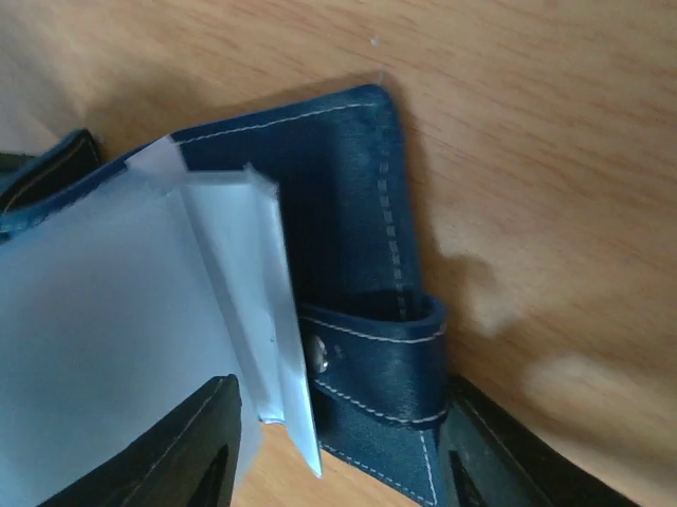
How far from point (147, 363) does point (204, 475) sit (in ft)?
0.127

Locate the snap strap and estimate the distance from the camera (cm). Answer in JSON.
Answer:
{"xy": [369, 364], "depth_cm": 8.3}

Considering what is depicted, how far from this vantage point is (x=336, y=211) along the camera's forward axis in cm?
8.3

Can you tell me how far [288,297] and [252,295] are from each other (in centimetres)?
1.9

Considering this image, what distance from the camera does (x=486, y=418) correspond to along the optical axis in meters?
0.069

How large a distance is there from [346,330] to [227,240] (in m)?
0.038

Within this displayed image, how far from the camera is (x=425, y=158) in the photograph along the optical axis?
7.3cm

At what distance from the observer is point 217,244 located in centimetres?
10.4

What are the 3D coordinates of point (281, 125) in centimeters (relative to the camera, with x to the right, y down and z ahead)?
(-1.1, -2.5, 8.2)

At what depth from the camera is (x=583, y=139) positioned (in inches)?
2.31

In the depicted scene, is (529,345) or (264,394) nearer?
(529,345)

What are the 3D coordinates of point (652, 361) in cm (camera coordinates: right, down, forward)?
(5.2, 1.8, 6.7)

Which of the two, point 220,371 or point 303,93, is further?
point 220,371

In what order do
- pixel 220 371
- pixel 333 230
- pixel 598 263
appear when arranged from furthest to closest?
pixel 220 371 → pixel 333 230 → pixel 598 263

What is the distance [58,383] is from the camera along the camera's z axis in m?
0.088

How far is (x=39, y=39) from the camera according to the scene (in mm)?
125

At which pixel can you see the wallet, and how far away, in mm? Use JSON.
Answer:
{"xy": [339, 179], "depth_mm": 79}

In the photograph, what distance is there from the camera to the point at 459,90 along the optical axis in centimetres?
6.5

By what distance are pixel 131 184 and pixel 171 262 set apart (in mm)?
21
